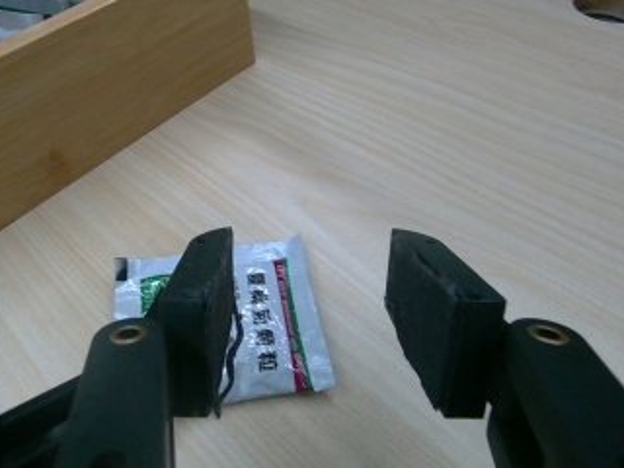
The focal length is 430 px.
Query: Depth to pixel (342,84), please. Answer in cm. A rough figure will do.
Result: 27cm
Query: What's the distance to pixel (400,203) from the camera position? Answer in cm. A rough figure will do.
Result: 21cm
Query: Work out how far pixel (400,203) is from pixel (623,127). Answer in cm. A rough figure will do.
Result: 13cm
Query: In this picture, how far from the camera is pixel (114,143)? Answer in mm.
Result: 229mm
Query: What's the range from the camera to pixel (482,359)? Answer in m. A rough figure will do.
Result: 0.07m
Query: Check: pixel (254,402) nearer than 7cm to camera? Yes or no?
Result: no
